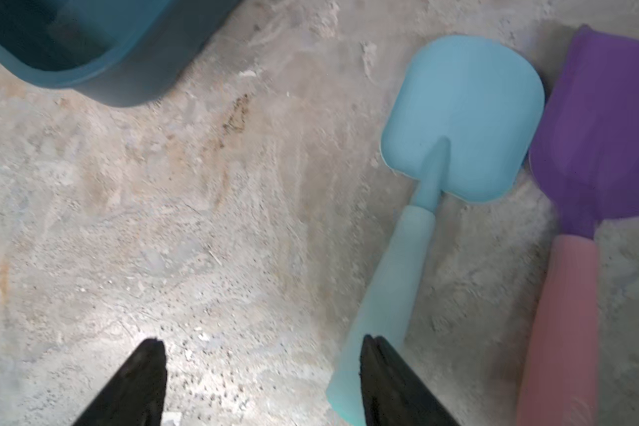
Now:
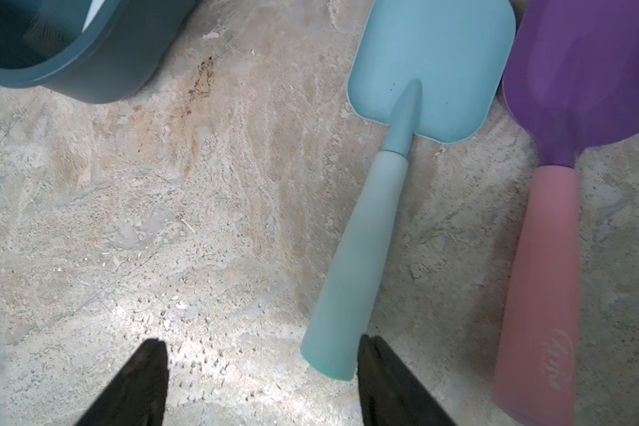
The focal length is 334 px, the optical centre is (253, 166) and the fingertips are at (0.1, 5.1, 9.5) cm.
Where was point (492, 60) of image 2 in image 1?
[520, 128]
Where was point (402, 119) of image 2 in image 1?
[432, 176]
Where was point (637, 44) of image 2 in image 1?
out of view
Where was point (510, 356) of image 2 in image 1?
[527, 414]
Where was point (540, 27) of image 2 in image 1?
[565, 103]
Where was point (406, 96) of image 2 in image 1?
[436, 153]
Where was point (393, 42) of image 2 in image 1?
[426, 101]
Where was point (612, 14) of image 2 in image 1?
[634, 98]
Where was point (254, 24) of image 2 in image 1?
[290, 67]
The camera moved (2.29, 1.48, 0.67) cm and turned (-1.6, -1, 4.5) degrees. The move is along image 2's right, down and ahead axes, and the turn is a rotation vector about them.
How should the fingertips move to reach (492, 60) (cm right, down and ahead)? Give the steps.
In image 1: (520, 128)
Lens distortion: small, but non-square pixels can throw off triangulation
Estimated depth ≈ 16.8 cm
Right of the camera ≈ 12.0 cm
Down from the camera ≈ -5.0 cm
Offset = (right, down, depth) - fingertips = (12.0, -5.0, 16.8) - (0.1, 5.1, 9.5) = (11.9, -10.1, 7.3) cm
Between the fingers? no
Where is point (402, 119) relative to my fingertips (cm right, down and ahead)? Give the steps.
In image 1: (432, 176)
Lens distortion: small
Corrected for the turn = (432, 176) rotated by (1.6, 1, -4.5) degrees = (439, 152)
Parallax in x = 439 - 402 = 37 px
Pixels from centre = 439 - 253 = 186 px
Depth = (focal length × move right - pixels from centre × move ahead) / parallax = (334 × 2.29 - 186 × 0.67) / 37 = (764.86 - 124.62) / 37 = 640.24 / 37 = 17.3 cm
Right of the camera = (x - centre x) × depth / focal length = (402 - 253) × 17.3 / 334 = 7.7 cm
Down from the camera = (y - centre y) × depth / focal length = (119 - 166) × 17.3 / 334 = -2.4 cm
Offset = (right, down, depth) - fingertips = (7.7, -2.4, 17.3) - (0.1, 5.1, 9.5) = (7.6, -7.5, 7.8) cm
Between the fingers? no
